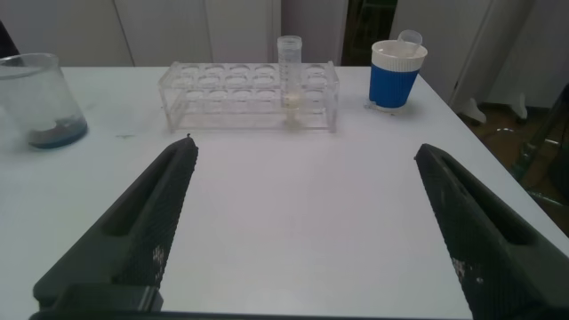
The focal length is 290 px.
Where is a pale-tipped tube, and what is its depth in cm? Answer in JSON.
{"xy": [291, 76], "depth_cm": 37.7}
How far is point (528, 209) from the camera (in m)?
0.297
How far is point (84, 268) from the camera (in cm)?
6.6
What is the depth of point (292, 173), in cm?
34.5
